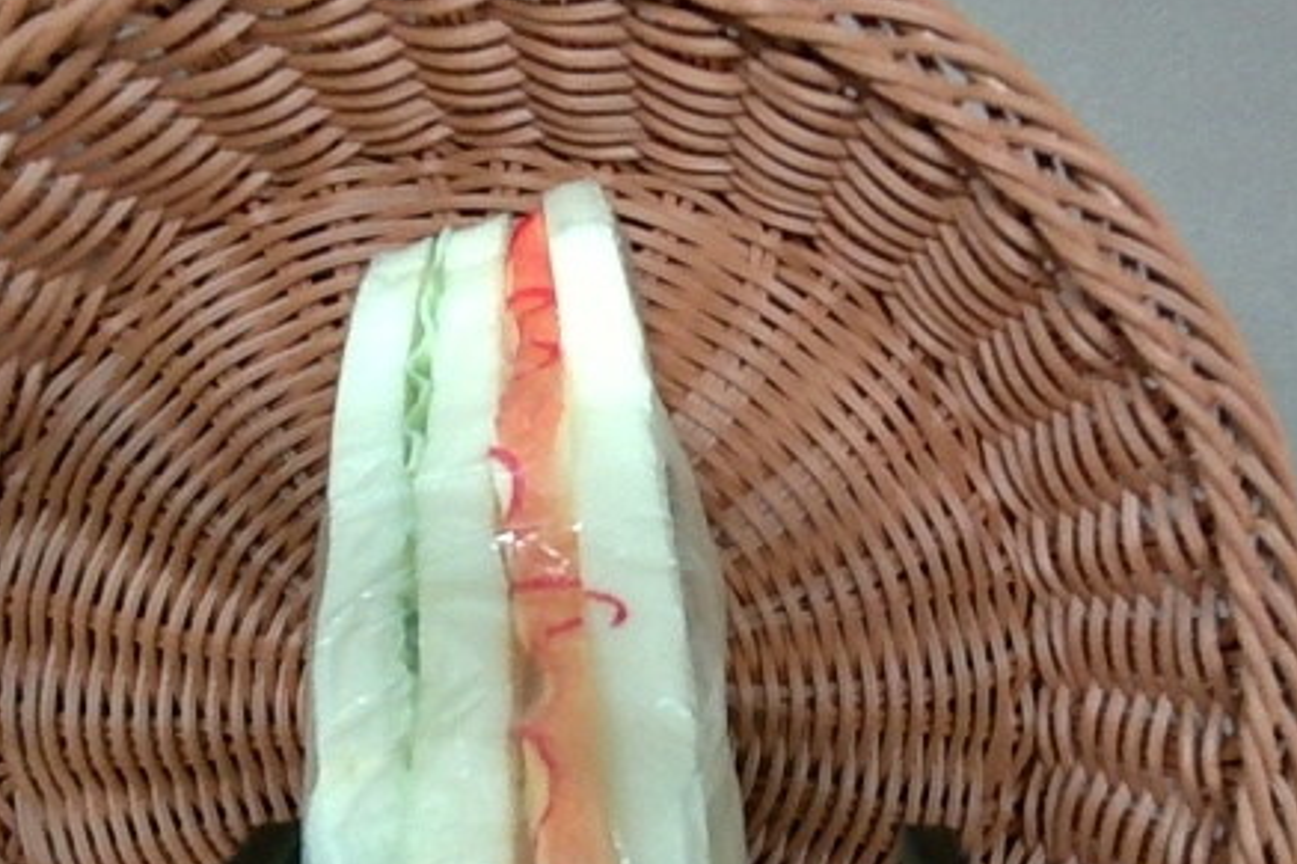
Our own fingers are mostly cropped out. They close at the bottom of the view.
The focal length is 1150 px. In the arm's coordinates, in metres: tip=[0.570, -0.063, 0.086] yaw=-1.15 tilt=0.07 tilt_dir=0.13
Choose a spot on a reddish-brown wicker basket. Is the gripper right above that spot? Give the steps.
Reddish-brown wicker basket: at (48, 268)
Spot straight below the gripper: (614, 859)
Gap right in the image ≈ -0.107 m
Gap up in the image ≈ 0.089 m
Image right, in the arm's axes = (cos(yaw), sin(yaw)) = (cos(-1.15), sin(-1.15)) = (0.408, -0.913)
Image up, in the arm's axes = (-sin(yaw), cos(yaw)) = (0.913, 0.408)
Move = gap right · image right + gap up · image up = -0.107 · (0.408, -0.913) + 0.089 · (0.913, 0.408) = (0.038, 0.134) m
Goal = tip + move = (0.570, -0.063) + (0.038, 0.134) = (0.608, 0.071) m
Length of the move = √(0.038² + 0.134²) = 0.139 m
Lined up (within 0.02 m)? 0.139 ≥ 0.02, so no
